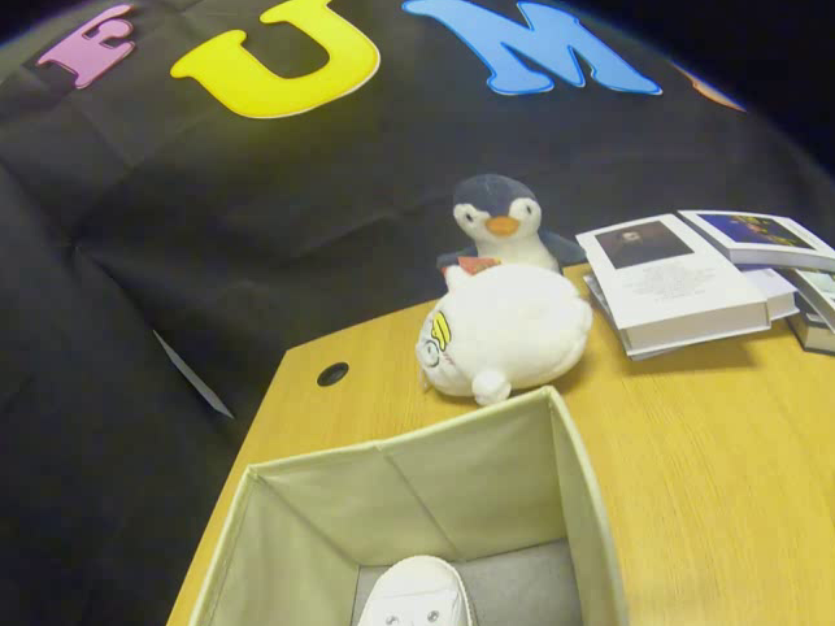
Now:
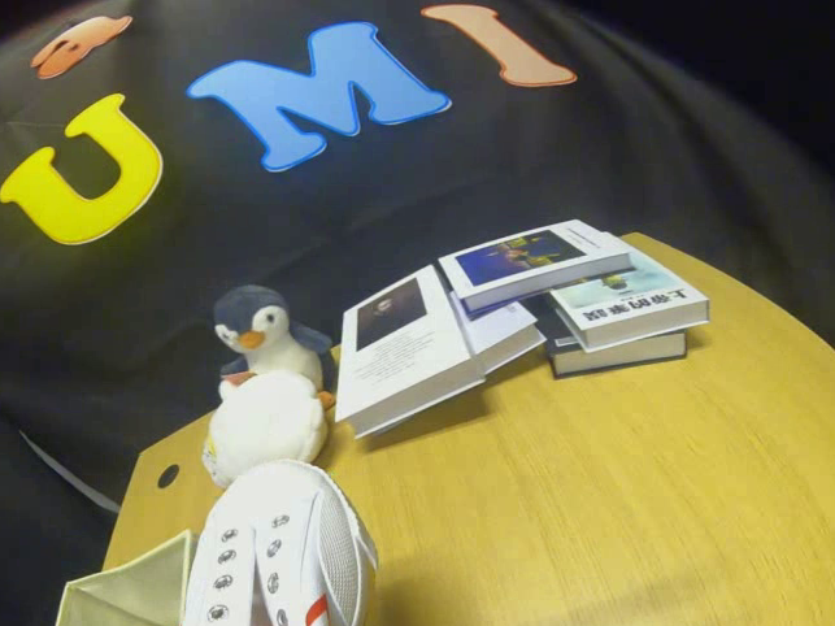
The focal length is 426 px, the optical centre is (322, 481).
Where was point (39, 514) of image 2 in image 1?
[149, 411]
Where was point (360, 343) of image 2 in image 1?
[616, 263]
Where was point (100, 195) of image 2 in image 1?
[300, 76]
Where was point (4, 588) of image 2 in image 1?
[88, 490]
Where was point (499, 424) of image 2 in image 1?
[767, 378]
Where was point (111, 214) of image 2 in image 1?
[311, 95]
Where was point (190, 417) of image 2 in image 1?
[358, 323]
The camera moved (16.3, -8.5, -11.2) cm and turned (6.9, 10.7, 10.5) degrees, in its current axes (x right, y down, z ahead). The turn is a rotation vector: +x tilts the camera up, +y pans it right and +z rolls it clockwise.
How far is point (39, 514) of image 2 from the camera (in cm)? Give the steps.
Same point in image 1: (149, 411)
Lens distortion: too large to triangulate
Depth ~ 89.2 cm
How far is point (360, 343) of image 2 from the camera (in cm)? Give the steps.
Same point in image 1: (616, 263)
Lens distortion: too large to triangulate
Depth ~ 53.8 cm
